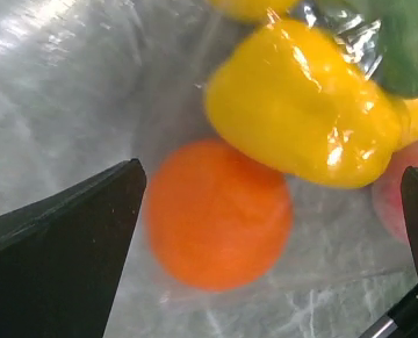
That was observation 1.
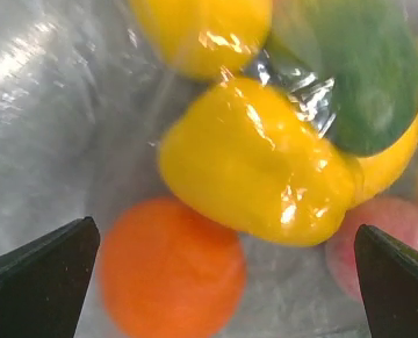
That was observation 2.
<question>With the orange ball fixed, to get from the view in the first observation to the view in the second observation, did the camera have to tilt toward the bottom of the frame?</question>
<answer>no</answer>
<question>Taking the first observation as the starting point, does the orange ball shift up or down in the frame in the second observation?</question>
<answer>down</answer>
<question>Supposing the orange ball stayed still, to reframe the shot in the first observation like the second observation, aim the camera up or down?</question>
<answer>up</answer>
